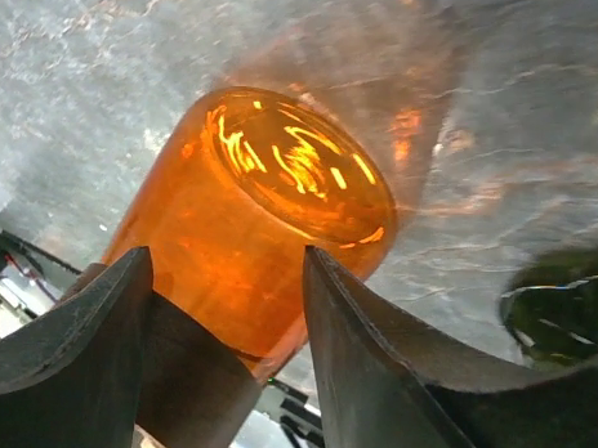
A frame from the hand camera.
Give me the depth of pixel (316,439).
Estimated at 20.7 inches.
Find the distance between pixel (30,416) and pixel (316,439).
Roughly 19.7 inches in a straight line.
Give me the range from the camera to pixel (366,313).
3.9 inches or so.
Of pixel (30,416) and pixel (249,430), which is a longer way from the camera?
Pixel (249,430) sits farther back.
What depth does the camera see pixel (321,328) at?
Somewhere near 4.8 inches.
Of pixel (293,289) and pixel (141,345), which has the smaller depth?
It looks like pixel (141,345) is nearer.
